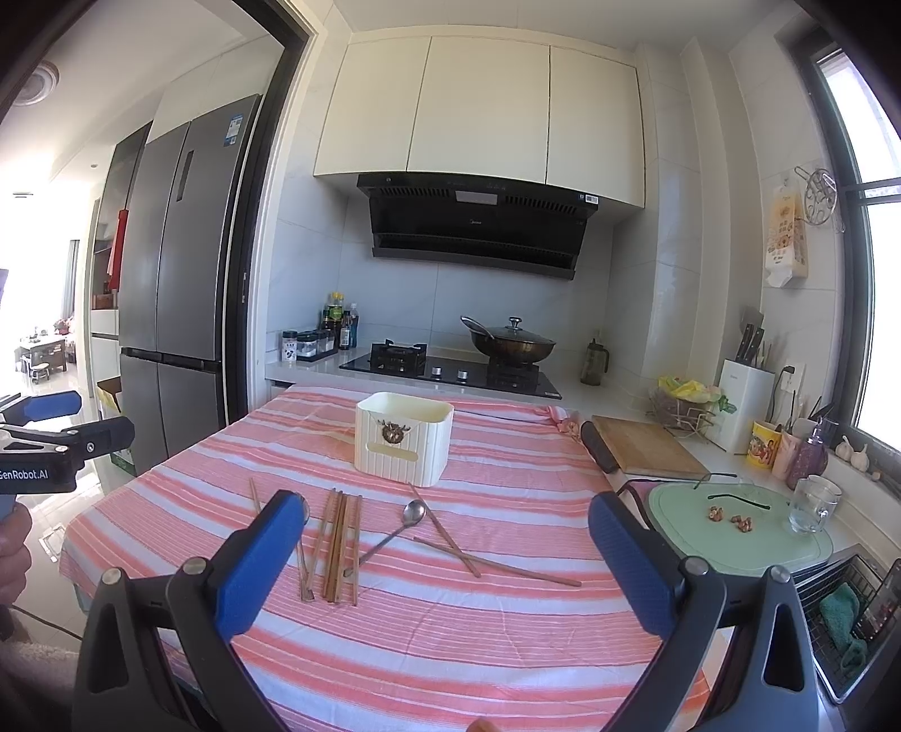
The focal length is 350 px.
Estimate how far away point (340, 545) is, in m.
0.41
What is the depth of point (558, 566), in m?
0.41
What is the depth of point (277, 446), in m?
0.64
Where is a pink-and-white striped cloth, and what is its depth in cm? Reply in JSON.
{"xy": [436, 646], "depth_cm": 27.3}
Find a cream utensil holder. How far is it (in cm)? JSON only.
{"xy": [401, 438], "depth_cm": 57.1}
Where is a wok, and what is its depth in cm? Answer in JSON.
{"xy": [508, 344], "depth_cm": 113.1}
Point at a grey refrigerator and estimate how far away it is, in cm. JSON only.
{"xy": [173, 283], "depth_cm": 99.1}
